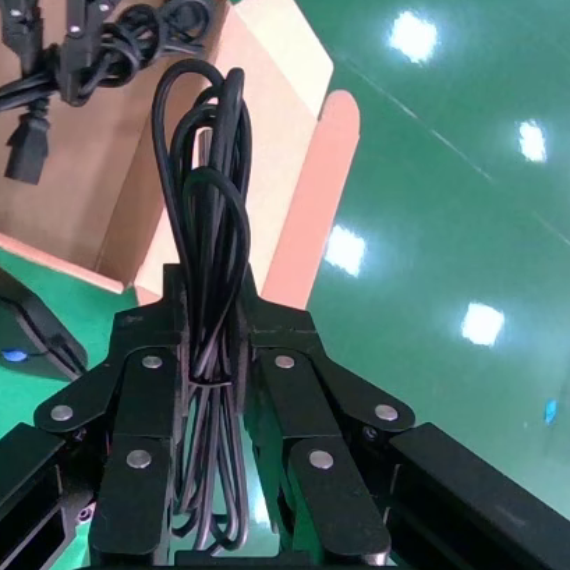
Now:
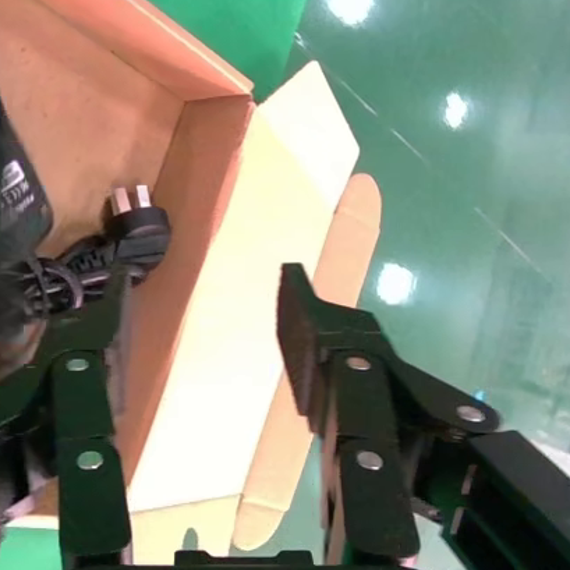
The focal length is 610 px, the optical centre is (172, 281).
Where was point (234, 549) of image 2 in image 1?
hidden
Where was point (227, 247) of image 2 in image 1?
hidden
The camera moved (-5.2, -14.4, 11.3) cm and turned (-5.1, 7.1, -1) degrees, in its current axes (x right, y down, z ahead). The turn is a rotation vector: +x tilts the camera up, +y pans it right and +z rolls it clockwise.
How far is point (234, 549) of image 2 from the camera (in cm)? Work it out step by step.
Match in image 1: hidden, so can't triangulate
Estimated depth ≈ 44.4 cm
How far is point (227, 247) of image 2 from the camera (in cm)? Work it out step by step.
Match in image 1: hidden, so can't triangulate
Estimated depth ≈ 38.7 cm
